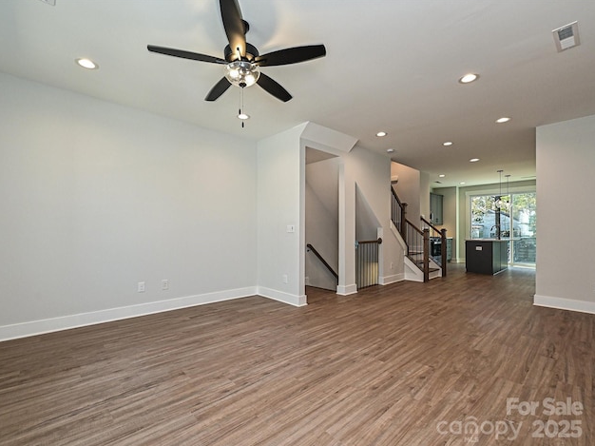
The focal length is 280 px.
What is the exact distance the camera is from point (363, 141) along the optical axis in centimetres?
520

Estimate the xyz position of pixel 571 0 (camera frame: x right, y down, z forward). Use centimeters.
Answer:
(190, -154, 193)

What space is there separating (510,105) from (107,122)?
17.0 ft

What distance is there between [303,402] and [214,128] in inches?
160

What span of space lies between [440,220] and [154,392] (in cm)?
1104

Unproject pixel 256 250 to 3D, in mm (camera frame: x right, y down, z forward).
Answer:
(-753, 503, 5122)

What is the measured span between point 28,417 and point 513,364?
3.68 meters

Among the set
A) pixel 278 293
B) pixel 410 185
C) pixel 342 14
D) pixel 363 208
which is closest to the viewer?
pixel 342 14

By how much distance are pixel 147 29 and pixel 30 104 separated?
200 centimetres

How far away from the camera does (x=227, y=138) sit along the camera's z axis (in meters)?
4.80

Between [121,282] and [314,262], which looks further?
[314,262]

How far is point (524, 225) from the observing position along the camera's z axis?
9588 mm

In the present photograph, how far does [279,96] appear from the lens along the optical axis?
2.69 meters

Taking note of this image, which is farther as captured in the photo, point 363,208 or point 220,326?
point 363,208

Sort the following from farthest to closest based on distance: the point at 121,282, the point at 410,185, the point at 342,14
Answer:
the point at 410,185 > the point at 121,282 > the point at 342,14

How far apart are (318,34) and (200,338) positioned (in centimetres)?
317

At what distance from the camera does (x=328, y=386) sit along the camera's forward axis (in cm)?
211

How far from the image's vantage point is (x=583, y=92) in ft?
10.7

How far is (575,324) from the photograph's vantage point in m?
3.47

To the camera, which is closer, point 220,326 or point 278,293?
point 220,326

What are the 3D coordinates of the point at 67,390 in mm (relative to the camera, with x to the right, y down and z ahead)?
(-1718, 1248, 2096)

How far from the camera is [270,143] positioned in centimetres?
494

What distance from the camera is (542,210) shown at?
433 centimetres
